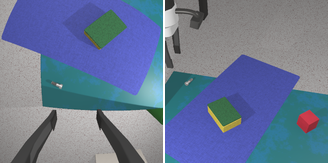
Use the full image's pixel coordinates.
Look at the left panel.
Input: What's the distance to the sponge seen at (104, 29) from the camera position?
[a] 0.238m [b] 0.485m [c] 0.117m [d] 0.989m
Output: [a]
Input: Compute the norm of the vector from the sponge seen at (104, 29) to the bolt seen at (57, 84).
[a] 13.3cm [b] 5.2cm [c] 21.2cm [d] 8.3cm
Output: [c]
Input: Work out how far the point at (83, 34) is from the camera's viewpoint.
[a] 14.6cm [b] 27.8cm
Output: [b]
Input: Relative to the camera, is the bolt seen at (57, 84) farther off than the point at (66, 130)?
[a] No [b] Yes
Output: [a]
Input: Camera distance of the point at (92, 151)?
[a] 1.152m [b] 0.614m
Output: [a]
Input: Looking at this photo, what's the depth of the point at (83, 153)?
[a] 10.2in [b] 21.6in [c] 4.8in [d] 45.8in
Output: [d]
